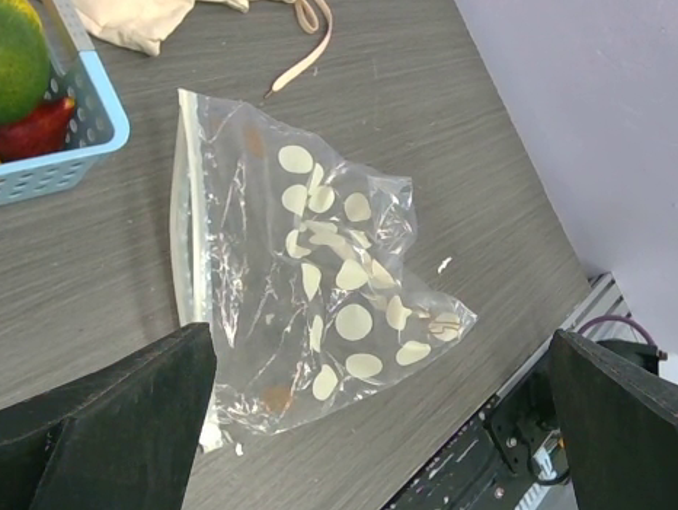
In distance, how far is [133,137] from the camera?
45.9cm

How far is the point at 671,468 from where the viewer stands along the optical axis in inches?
3.13

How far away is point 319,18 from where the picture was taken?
63.0 centimetres

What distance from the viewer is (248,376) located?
1.427 feet

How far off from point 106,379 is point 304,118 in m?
0.495

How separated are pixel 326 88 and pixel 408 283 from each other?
223 millimetres

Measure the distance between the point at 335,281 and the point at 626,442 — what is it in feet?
1.179

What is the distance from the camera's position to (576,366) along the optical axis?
122 millimetres

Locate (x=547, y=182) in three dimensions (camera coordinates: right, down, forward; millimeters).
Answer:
(330, -114, 878)

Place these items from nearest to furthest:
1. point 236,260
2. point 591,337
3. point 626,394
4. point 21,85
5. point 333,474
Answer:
point 626,394, point 21,85, point 236,260, point 333,474, point 591,337

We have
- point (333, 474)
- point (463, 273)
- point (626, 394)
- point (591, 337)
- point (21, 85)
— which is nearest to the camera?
point (626, 394)

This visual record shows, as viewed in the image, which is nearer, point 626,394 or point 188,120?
point 626,394

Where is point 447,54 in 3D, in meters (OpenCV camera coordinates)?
(0.147, -0.270, 0.766)

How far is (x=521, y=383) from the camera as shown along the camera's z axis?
2.100 feet

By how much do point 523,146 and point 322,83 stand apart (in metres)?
0.357

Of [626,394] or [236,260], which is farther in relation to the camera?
[236,260]

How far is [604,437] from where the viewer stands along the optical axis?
0.105 metres

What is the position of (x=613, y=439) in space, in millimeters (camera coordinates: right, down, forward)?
(51, 34, 101)

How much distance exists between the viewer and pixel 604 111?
2.563 ft

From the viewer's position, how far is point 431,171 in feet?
2.198

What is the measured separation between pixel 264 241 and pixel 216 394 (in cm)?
11.7

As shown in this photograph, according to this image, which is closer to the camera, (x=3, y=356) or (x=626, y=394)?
(x=626, y=394)

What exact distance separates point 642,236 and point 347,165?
517 mm
